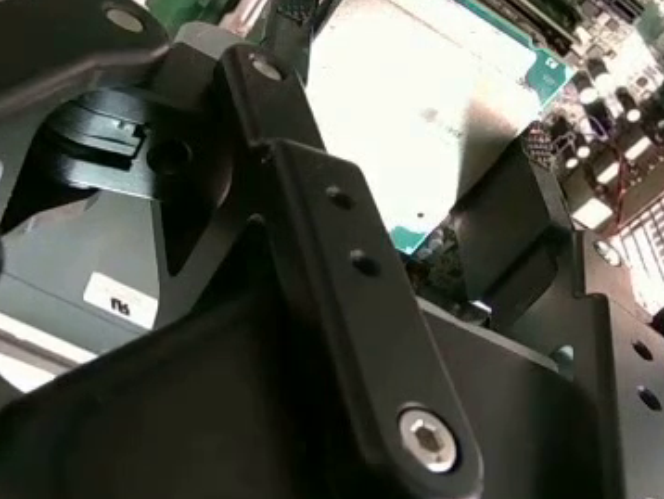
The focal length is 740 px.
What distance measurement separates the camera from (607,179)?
1.193 ft

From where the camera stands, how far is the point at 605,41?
0.331m

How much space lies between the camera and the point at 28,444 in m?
0.062

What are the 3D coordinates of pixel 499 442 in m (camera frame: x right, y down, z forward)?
(0.020, 0.023, 0.086)

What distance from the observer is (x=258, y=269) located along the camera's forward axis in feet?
0.308

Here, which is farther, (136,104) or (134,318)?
(134,318)

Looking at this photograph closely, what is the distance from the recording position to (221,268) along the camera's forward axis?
10.5 cm

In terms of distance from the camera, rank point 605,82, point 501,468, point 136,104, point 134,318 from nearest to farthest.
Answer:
point 501,468 → point 136,104 → point 134,318 → point 605,82

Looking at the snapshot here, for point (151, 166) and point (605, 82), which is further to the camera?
point (605, 82)

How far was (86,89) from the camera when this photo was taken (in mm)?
100

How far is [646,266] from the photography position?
0.332m

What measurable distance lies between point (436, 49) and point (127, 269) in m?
0.204

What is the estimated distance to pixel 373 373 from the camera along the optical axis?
2.84 inches

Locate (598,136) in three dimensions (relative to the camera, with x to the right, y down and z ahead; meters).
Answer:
(0.130, -0.055, 0.358)

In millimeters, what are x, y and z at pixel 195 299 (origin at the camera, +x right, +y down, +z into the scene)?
(-20, 8, 111)

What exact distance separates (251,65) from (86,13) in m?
0.026

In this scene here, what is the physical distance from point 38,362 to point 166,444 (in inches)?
8.76

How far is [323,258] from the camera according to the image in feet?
0.270

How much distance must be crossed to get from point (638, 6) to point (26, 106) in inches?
11.71

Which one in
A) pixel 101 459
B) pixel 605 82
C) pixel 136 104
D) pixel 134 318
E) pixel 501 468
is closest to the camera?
pixel 101 459

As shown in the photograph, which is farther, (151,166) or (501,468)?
(151,166)

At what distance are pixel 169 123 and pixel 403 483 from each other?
0.228ft

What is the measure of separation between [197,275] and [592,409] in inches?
2.34
